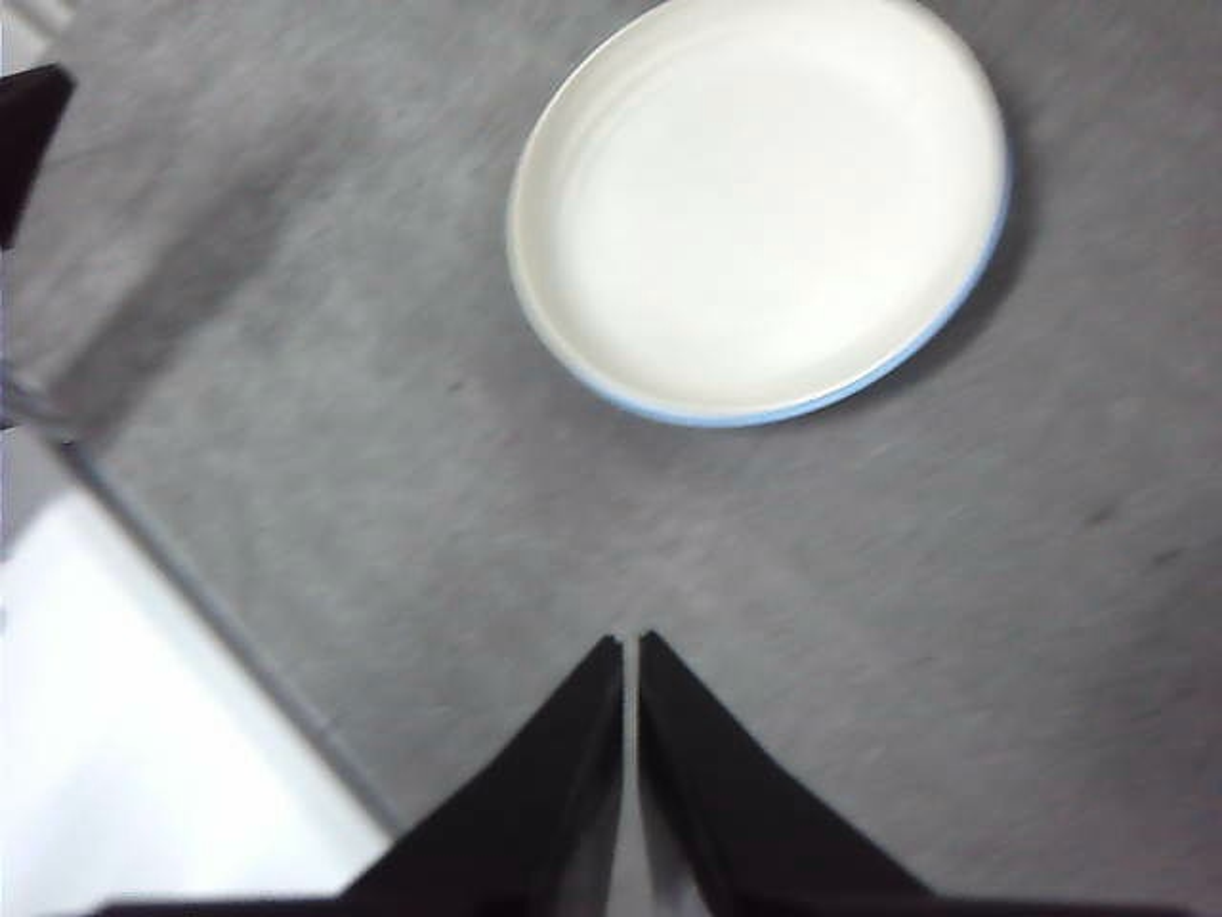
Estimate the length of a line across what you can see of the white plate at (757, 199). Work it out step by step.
Real size ~ 20.8 cm
Edges: (508, 213), (1003, 213)
Size in pixels = 1003 - 508 = 495 px
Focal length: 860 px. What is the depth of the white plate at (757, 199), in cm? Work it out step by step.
Depth = focal length * real size / size in pixels = 860 * 20.8 / 495 = 36.1 cm
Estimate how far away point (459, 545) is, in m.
0.39
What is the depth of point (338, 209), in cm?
48.0
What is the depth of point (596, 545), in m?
0.36
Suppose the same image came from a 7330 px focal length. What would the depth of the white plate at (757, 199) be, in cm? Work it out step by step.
Depth = focal length * real size / size in pixels = 7330 * 20.8 / 495 = 308.0 cm
